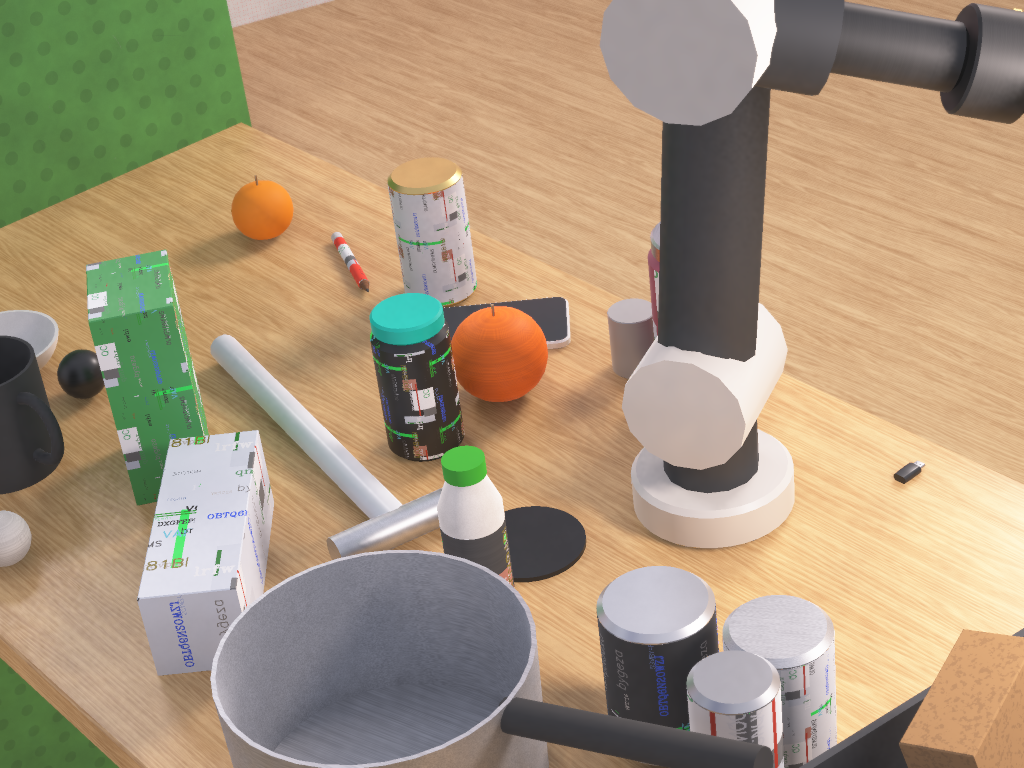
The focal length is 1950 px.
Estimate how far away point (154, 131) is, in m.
2.065
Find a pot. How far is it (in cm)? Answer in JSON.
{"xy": [414, 677], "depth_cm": 132.6}
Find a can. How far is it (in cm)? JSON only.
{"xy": [433, 229], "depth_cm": 170.6}
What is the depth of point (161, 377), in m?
1.491
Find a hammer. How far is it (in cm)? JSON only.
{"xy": [333, 460], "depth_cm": 152.9}
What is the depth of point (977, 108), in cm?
111.5
